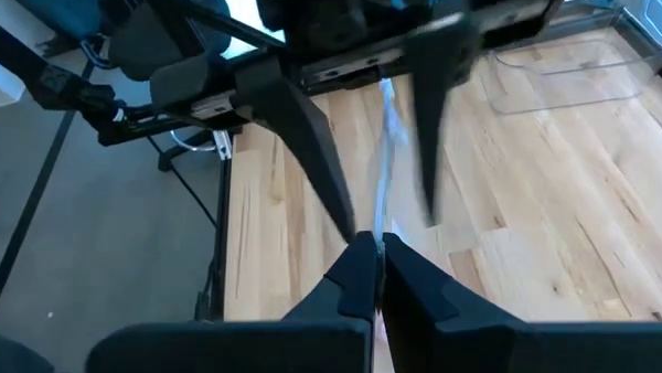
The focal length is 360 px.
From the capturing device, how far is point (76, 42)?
1.158 metres

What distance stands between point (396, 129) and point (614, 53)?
39.7cm

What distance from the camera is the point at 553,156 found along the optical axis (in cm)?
51.4

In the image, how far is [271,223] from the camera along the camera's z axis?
56.0 cm

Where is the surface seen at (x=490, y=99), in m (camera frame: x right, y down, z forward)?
(0.271, -0.147, 0.594)

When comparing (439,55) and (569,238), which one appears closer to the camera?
(439,55)

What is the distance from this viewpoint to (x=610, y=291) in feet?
1.328

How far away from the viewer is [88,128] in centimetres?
209.3

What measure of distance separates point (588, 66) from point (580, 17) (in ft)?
0.384

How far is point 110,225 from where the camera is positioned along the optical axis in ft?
5.416

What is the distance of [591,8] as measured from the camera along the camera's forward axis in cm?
63.4

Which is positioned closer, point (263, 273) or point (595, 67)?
point (263, 273)

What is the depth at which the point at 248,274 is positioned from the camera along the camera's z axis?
0.523 meters

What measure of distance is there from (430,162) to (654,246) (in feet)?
1.496

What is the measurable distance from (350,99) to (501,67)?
0.910ft

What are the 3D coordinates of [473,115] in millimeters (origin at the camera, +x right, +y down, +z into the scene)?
(239, -118, 585)

